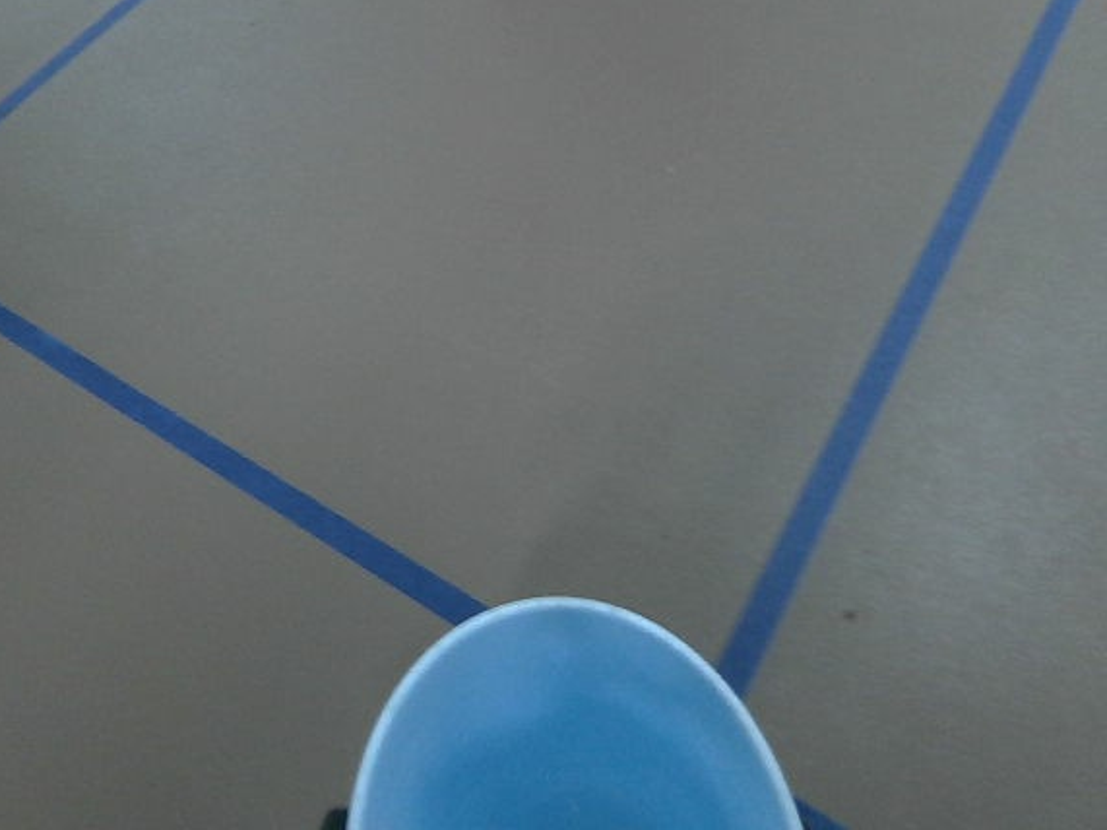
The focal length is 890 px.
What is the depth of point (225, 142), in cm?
38.3
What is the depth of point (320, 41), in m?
0.411
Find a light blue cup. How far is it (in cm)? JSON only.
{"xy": [557, 714], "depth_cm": 16.3}
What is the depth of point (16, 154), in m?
0.396
